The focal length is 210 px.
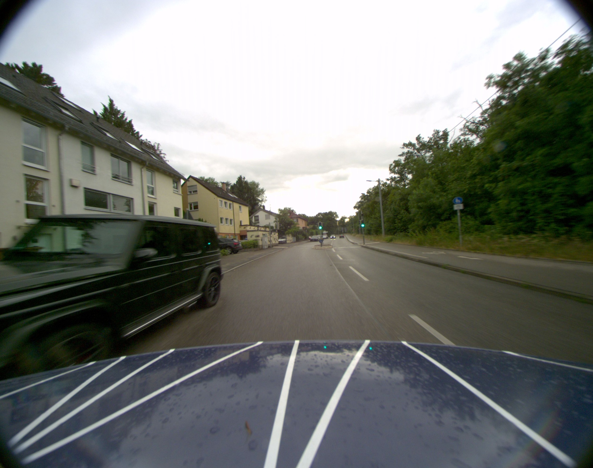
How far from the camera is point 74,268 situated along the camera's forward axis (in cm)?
259

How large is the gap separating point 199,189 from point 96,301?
3290 cm

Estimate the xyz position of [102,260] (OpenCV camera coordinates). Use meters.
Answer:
(-2.63, 0.33, 2.81)

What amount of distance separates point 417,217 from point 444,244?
8303 mm

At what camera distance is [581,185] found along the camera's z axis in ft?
25.3

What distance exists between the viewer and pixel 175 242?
3.70 metres

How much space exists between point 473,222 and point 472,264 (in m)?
8.47

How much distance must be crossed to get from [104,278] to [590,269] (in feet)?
37.7

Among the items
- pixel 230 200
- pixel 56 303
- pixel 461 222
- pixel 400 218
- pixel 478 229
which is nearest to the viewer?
pixel 56 303

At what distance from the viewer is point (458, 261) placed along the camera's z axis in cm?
912

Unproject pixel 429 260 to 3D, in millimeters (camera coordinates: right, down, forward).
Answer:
(6422, 1157, 10114)

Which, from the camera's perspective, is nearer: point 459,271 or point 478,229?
point 459,271

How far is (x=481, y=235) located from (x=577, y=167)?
5.47 meters

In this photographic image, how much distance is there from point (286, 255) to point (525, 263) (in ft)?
45.5

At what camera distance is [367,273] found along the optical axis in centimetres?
849

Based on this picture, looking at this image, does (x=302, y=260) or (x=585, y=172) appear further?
(x=302, y=260)

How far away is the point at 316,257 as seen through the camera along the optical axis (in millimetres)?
15096

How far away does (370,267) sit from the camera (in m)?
9.77

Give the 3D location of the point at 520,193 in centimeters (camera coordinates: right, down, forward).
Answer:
(1023, -196, 954)

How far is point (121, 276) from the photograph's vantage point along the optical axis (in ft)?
8.34

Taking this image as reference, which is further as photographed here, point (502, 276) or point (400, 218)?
point (400, 218)

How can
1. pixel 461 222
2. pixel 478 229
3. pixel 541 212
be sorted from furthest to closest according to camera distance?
1. pixel 461 222
2. pixel 478 229
3. pixel 541 212

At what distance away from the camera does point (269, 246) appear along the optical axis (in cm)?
2888
